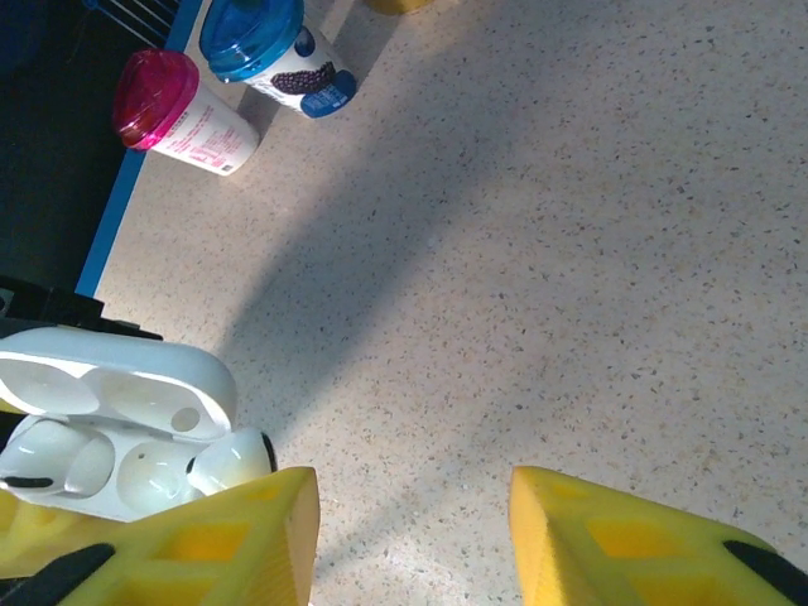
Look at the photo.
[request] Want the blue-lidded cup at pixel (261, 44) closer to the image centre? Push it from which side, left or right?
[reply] left
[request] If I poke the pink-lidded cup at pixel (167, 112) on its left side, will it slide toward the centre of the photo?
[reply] yes
